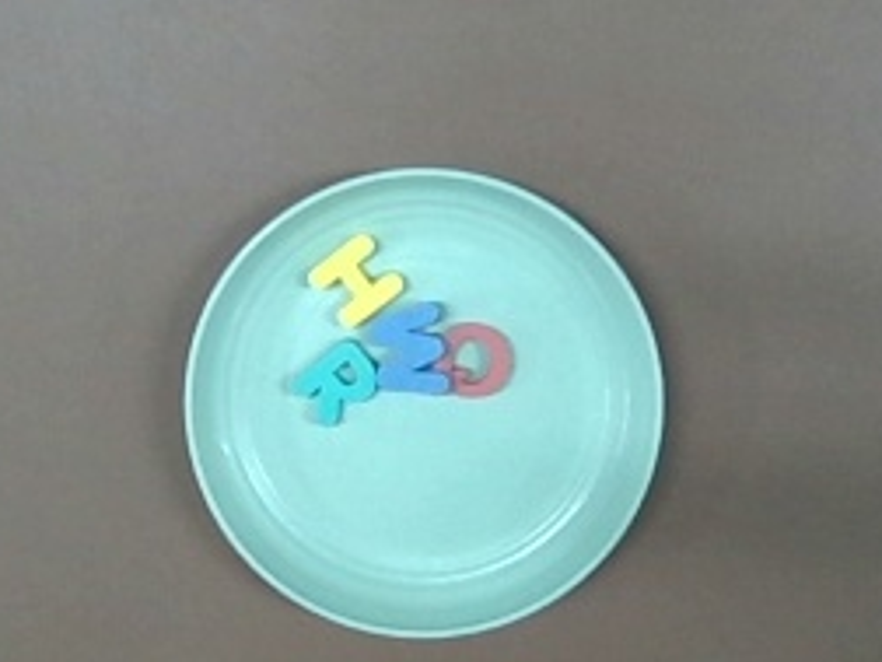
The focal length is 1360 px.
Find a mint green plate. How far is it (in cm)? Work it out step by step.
Pixel: (428, 516)
Edge pixels: (187, 402), (663, 402)
Size in pixels = 663 - 187 = 476 px
Physical size: about 20.0 cm
Distance = focal length * physical size / size in pixels = 1360 * 20.0 / 476 = 57.1 cm
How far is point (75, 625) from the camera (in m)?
0.610
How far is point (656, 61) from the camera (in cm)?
57.0
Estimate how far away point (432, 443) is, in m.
0.590
